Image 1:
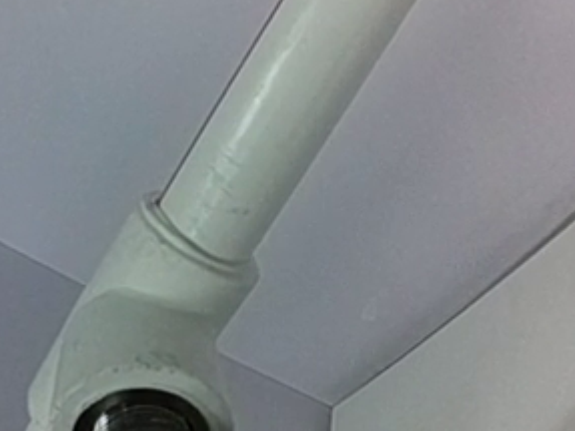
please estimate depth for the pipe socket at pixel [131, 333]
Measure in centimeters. The pipe socket at pixel [131, 333] sits about 14.0 cm away.
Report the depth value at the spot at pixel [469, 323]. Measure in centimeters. 68.4 cm, roughly.
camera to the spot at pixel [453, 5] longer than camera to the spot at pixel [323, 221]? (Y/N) N
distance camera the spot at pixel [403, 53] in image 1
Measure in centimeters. Maybe 56.3 cm.
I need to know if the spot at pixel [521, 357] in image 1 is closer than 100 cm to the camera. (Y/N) Y
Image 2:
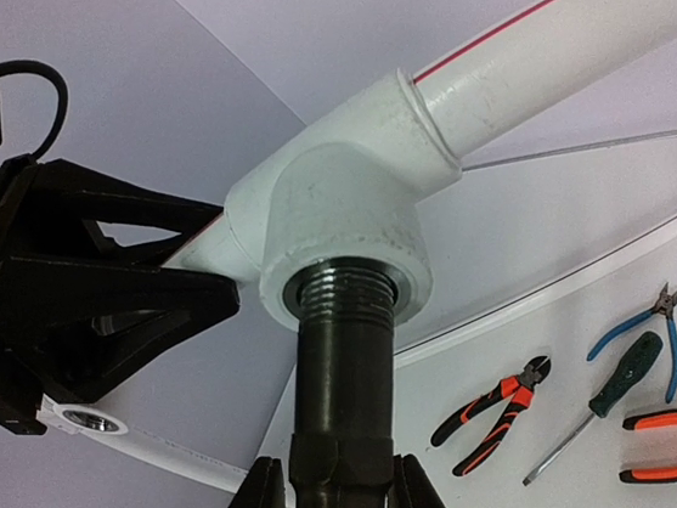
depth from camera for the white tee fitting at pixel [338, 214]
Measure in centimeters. The white tee fitting at pixel [338, 214] sits about 8.4 cm away.
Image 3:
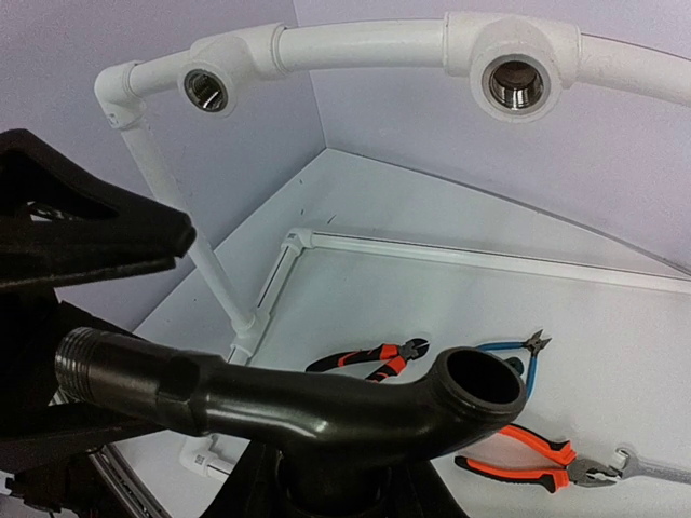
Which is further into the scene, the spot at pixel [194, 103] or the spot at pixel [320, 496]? Looks like the spot at pixel [194, 103].
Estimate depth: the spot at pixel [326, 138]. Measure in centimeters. Depth: 82.4 cm.
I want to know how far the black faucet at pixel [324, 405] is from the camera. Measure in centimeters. Around 6.7 cm.
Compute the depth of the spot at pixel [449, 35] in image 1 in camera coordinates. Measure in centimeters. 55.0 cm from the camera.
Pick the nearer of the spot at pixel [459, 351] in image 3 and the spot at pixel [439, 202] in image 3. It looks like the spot at pixel [459, 351] in image 3 is nearer.
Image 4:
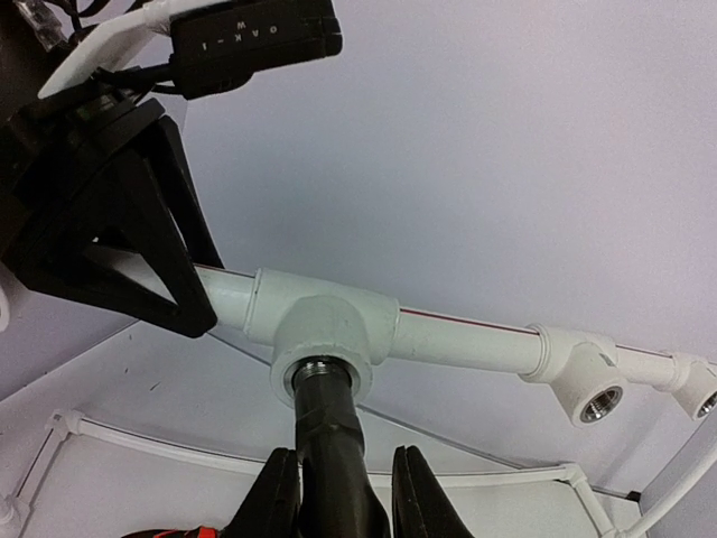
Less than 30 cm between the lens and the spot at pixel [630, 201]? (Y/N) N
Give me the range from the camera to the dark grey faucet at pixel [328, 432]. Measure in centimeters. Somewhere near 9.5 cm.
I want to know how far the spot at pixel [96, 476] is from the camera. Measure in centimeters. Looks like 37.6 cm.
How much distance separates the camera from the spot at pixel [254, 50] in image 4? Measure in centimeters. Close to 9.3 cm.
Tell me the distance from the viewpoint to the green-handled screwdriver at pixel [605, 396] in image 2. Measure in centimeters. Estimated at 33.0 cm.
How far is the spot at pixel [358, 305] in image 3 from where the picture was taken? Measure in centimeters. Depth: 52.7 cm.
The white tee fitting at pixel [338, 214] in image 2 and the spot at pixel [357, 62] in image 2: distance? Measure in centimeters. That's roughly 58.7 cm.
